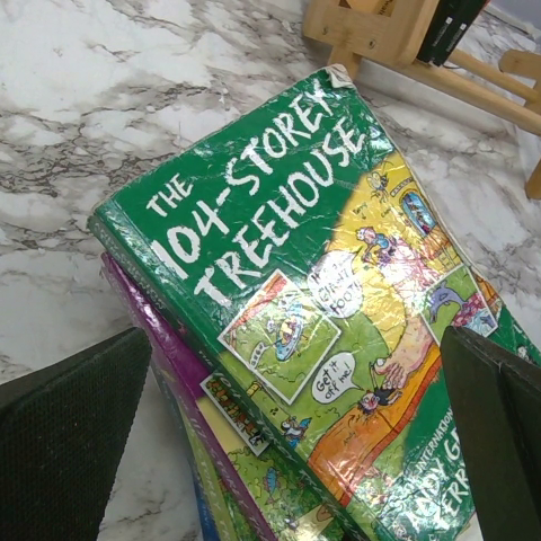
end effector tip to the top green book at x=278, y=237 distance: 62 millimetres
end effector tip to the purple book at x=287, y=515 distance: 94 millimetres
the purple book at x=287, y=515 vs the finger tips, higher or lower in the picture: lower
